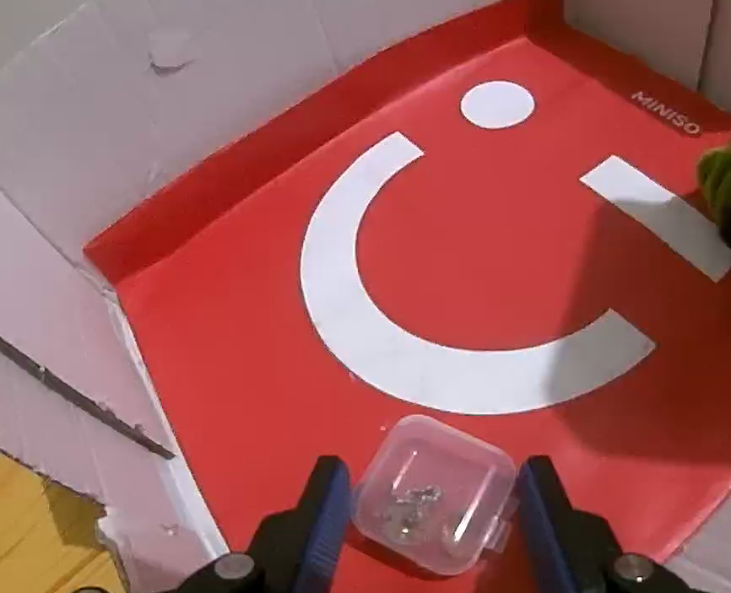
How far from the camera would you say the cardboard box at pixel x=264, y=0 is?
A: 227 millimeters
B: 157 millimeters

B

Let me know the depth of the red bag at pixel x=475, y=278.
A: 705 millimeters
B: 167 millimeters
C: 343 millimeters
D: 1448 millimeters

B

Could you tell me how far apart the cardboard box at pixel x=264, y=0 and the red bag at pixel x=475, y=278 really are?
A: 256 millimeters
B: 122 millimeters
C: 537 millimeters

B

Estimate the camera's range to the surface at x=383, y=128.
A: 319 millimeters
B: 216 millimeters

B

